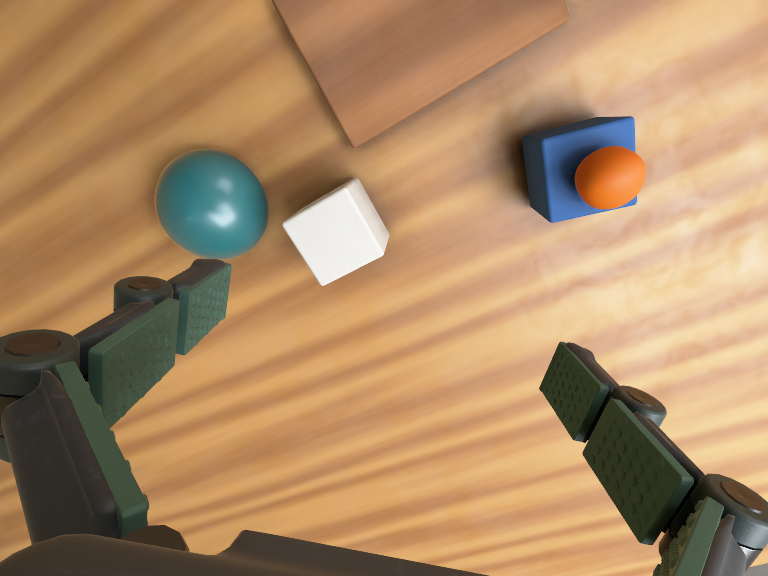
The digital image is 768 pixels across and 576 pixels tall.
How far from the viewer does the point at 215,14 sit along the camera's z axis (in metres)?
0.313

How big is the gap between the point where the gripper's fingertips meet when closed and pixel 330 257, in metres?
0.160

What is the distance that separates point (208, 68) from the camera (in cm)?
32.8

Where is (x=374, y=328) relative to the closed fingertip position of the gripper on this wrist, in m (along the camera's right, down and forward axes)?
(-0.013, 0.024, 0.237)

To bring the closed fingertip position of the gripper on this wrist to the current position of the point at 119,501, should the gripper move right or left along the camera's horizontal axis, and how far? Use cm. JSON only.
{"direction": "left", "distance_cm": 4.4}

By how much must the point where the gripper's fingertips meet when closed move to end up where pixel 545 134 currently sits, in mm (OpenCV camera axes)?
(113, -128, 122)

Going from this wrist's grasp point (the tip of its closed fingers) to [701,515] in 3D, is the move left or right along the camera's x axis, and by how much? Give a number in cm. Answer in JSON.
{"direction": "right", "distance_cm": 6.7}

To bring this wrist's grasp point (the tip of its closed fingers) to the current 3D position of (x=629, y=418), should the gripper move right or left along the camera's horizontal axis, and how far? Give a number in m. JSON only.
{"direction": "right", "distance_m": 0.071}

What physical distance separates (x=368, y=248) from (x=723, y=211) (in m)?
0.297

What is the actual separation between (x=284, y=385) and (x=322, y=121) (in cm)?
27.5

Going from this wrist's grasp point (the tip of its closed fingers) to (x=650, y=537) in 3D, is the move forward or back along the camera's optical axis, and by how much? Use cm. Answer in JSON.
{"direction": "back", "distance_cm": 6.2}

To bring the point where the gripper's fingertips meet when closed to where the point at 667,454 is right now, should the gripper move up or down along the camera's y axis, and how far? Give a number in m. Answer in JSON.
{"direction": "down", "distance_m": 0.028}

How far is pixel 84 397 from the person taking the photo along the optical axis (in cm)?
7.8

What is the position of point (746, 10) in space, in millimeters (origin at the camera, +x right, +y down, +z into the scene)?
(254, -195, 283)

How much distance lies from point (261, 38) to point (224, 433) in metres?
0.413

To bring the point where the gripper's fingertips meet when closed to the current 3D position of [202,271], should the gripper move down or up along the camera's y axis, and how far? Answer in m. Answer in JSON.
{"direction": "up", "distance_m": 0.023}

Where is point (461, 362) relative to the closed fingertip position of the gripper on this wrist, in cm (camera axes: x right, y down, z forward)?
(7.5, 5.9, 24.3)

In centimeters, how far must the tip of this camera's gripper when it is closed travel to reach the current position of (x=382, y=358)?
25.6

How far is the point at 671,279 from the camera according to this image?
36.0 centimetres

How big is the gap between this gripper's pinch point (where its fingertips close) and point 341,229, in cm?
15.6
